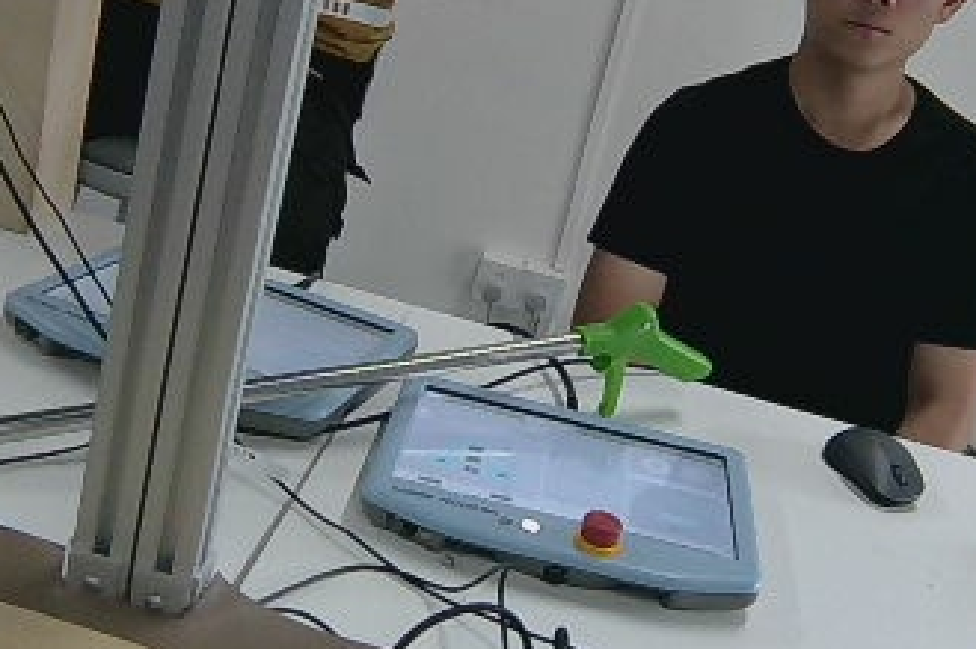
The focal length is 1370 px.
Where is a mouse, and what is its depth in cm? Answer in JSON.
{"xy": [858, 451], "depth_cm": 125.0}
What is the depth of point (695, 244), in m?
1.571
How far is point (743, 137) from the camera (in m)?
1.571
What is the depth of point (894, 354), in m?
1.558
